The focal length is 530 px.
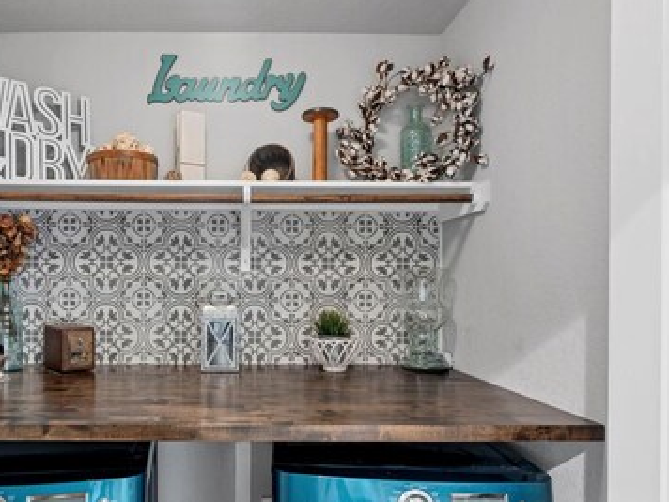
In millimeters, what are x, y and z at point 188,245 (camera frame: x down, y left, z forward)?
(-21, 574, 1990)

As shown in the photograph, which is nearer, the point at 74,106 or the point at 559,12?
the point at 559,12

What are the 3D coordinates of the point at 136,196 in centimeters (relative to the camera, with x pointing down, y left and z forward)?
(-18, 65, 165)

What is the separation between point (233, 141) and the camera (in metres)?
2.05

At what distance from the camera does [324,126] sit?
196 cm

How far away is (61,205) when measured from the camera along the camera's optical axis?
1.74 metres

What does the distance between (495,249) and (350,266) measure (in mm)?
552

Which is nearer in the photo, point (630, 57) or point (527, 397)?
point (630, 57)

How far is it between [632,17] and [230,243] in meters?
1.39

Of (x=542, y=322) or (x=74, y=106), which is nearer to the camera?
(x=542, y=322)

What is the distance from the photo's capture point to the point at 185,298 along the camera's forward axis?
1.98 m

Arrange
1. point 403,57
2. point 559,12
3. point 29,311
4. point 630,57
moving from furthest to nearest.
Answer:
point 403,57 → point 29,311 → point 559,12 → point 630,57

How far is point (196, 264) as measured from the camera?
1.99 metres

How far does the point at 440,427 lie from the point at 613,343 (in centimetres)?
39

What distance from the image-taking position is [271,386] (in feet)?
5.30

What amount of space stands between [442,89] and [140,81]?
1.10 m

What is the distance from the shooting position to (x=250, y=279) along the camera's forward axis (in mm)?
2035

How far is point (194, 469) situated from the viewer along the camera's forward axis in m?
1.91

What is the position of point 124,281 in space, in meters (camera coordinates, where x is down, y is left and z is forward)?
(0.12, 0.82, 1.93)

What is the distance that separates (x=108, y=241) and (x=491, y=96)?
1410 mm

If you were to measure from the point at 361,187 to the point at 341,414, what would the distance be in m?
0.78

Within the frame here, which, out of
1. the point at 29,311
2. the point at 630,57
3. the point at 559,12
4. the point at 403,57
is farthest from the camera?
the point at 403,57

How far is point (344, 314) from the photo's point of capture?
209 centimetres
